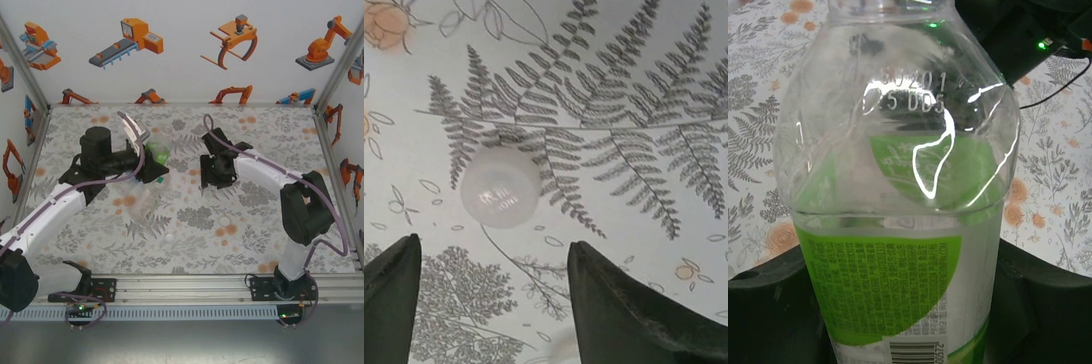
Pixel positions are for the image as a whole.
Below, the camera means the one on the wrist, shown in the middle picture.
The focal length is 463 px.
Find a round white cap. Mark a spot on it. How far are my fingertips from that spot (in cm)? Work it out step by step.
Where the fingertips would meet: pixel (493, 247), depth ≈ 14.9 cm
Round white cap: pixel (500, 188), depth ≈ 19.7 cm
Forward = object depth − fingertip depth = 19.7 − 14.9 = 4.8 cm
Right of the fingertips ≈ 0.3 cm
Down from the fingertips ≈ -1.9 cm
Distance = √(forward² + right² + down²) = √(4.8² + 0.3² + (-1.9)²) = 5.2 cm
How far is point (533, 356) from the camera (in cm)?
24.3
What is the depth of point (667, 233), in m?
0.194
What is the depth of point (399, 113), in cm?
18.8
